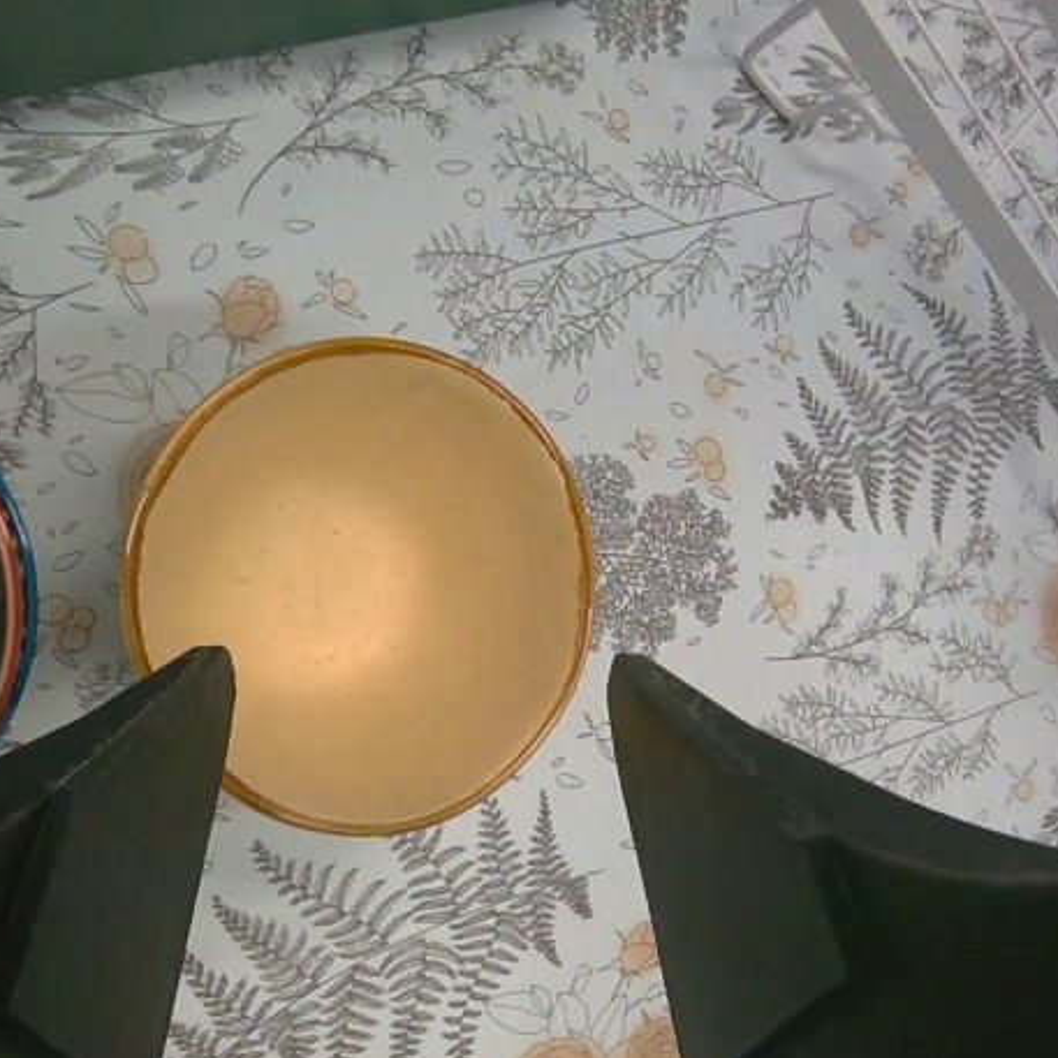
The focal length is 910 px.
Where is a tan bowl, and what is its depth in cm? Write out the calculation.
Location: (359, 582)
Endpoints: (222, 389), (509, 776)
Size in the image = √((509 − 222)² + (776 − 389)²) = 482 px
True size ≈ 11.0 cm
Distance = focal length × true size / size in the image = 910 × 11.0 / 482 = 20.8 cm
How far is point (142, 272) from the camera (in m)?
0.261
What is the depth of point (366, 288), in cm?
28.2
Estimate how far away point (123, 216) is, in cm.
25.9
